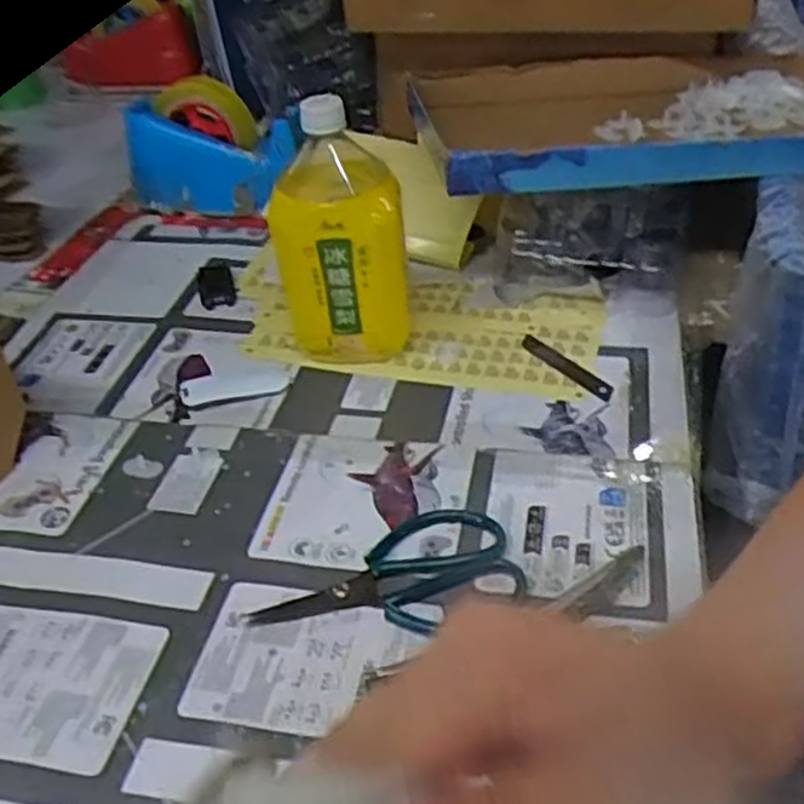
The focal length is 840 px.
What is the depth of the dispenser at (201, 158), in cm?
88.6
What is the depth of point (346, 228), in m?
0.601
